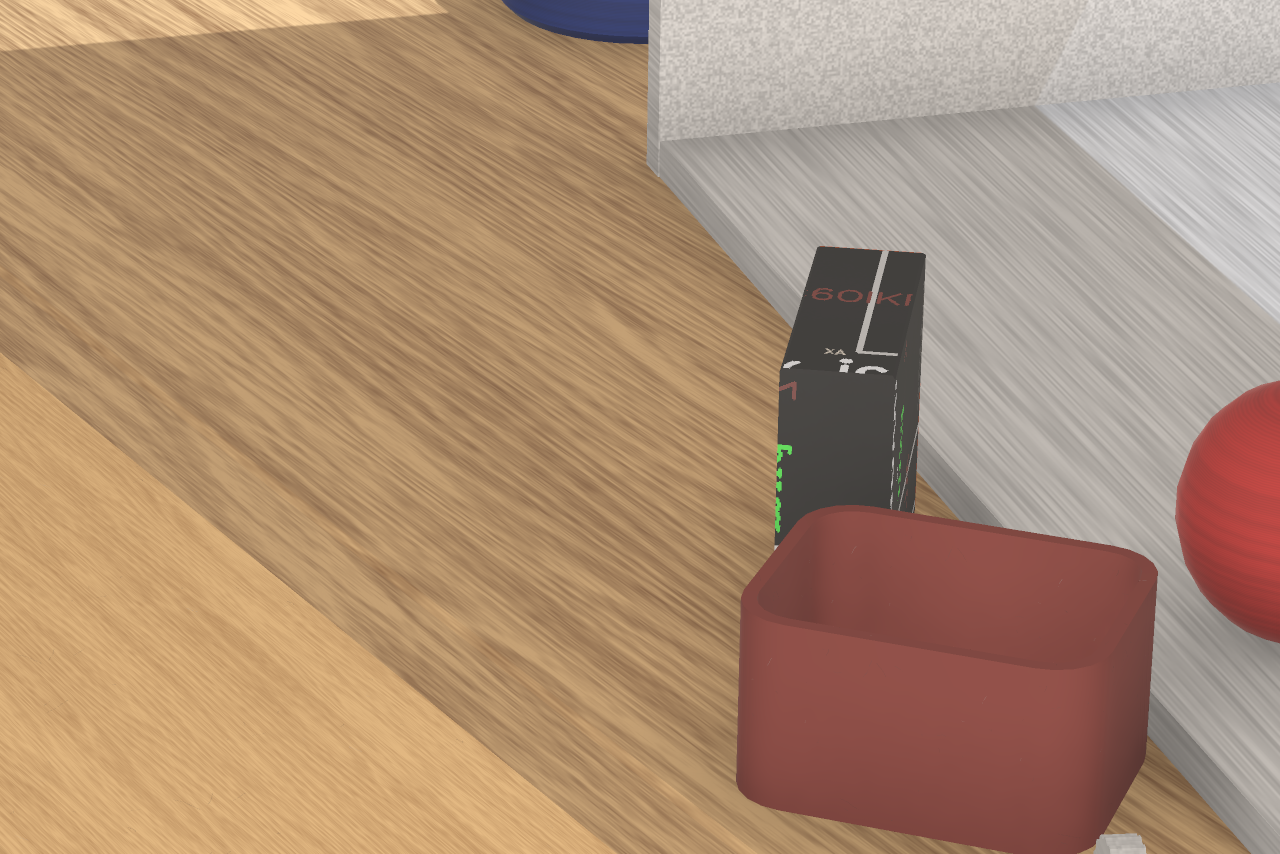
### I'm wondering how far the box near 851,386 is from the tray near 943,704.
1) 0.2 meters
2) 0.5 meters
3) 0.9 meters
4) 0.1 meters
4

### how far apart the spot at pixel 182,656 and the spot at pixel 1015,166
1) 5.4 meters
2) 3.2 meters
3) 9.1 meters
4) 1.9 meters
4

### Distance of the spot at pixel 371,832 relative to the spot at pixel 892,461?
1) 0.6 meters
2) 1.9 meters
3) 1.3 meters
4) 0.9 meters
2

### Please tell me the depth of the tray near 943,704 as seen from the camera.
1) 0.2 meters
2) 1.1 meters
3) 0.6 meters
4) 0.4 meters
2

### What's the as-the-crow-flies distance from the spot at pixel 1267,749 to the spot at pixel 73,542?
1) 2.4 meters
2) 0.7 meters
3) 1.6 meters
4) 1.1 meters
1

### depth of the spot at pixel 371,832
1) 1.5 meters
2) 3.0 meters
2

### Which is closer: the spot at pixel 1267,749, the spot at pixel 116,182?
1) the spot at pixel 1267,749
2) the spot at pixel 116,182
1

